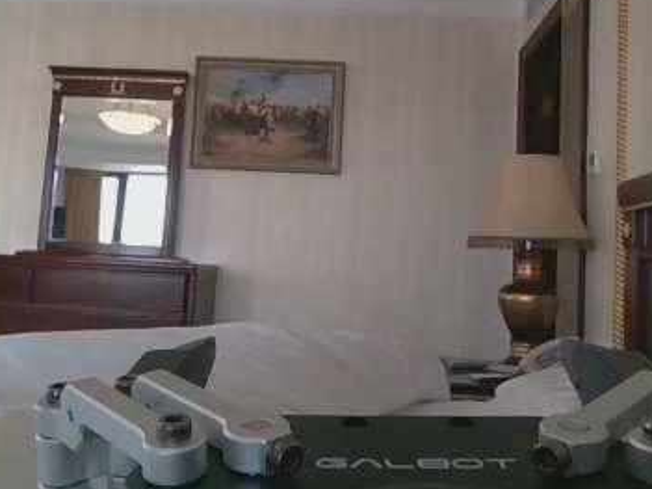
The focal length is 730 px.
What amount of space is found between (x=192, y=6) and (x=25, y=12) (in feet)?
2.878

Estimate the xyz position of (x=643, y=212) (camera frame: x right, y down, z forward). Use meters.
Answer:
(0.829, -0.082, 1.861)

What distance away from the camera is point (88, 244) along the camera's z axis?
3707mm

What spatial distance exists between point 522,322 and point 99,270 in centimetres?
187.6

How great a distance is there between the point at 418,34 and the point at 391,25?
153 millimetres

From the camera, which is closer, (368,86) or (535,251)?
(535,251)

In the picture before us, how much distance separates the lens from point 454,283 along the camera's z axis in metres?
3.653

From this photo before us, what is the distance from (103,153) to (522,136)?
2105 millimetres

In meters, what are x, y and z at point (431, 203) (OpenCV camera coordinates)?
(0.539, -0.209, 3.670)

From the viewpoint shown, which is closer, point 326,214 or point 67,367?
point 67,367

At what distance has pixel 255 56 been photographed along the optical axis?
3728 mm

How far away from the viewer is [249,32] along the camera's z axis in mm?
3732

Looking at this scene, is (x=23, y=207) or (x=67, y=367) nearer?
(x=67, y=367)

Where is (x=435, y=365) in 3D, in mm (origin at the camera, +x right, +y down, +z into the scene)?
(264, 287, 1761)

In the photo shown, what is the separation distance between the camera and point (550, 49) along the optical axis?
3.210 meters

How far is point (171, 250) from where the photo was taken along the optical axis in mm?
3697

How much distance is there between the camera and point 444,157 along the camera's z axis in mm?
3673

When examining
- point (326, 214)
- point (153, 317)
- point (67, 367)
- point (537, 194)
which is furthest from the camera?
point (326, 214)

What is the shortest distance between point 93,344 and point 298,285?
2727mm

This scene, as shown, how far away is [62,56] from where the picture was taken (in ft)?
12.351

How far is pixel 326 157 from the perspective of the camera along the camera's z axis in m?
3.693

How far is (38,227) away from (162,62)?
1.044 meters

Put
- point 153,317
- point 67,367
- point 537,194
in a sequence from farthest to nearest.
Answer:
point 153,317
point 537,194
point 67,367
